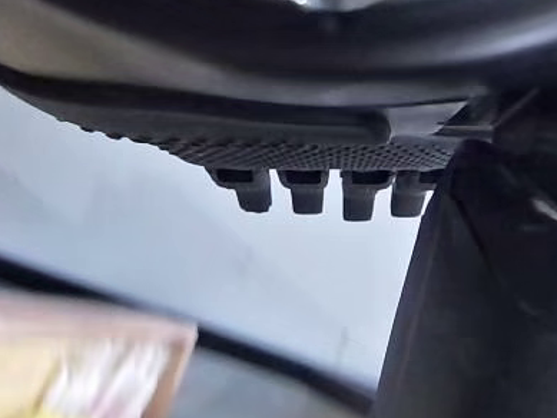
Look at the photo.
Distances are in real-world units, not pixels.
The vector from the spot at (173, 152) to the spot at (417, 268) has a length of fifty millimetres.
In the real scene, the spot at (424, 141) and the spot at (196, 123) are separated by thirty-six millimetres, point to point.
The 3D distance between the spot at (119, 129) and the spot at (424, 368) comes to fifty-nine millimetres.
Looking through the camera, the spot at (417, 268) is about sixty-one millimetres away.
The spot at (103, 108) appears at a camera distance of sixty-five millimetres.
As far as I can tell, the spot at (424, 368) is fifty-six millimetres from the camera.
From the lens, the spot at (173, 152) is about eighty-five millimetres away.
